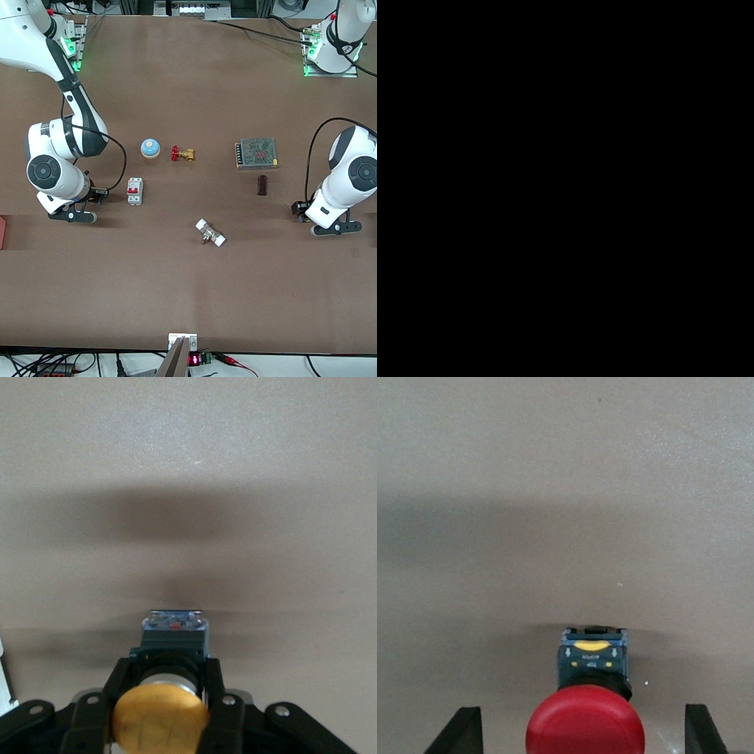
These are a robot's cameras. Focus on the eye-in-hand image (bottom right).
does the red button at column 585, row 743 fall within 1 centimetre of gripper tips
A: No
B: Yes
A: No
